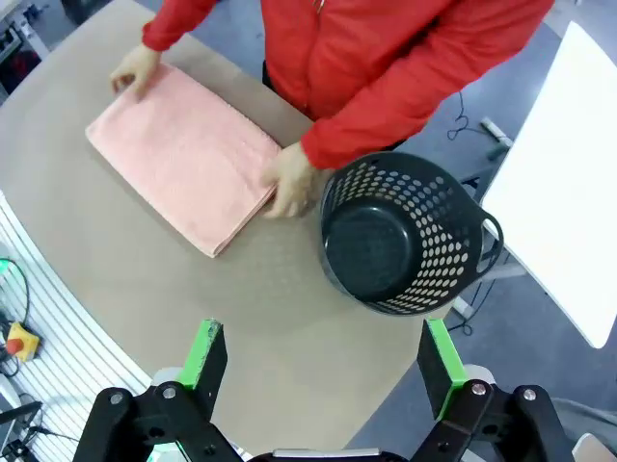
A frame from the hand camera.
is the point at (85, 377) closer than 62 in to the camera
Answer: yes
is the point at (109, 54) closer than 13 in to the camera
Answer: no
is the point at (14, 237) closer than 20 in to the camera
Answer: no
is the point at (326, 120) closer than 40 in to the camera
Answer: yes
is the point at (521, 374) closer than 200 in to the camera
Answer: yes
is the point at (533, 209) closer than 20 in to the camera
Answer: no
